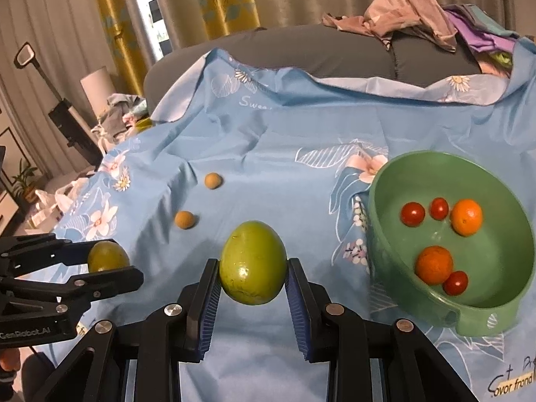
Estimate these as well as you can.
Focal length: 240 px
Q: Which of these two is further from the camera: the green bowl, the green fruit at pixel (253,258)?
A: green bowl
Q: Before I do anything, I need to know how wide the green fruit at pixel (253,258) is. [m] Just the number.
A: 0.031
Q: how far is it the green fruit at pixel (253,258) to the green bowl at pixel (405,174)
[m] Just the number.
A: 0.235
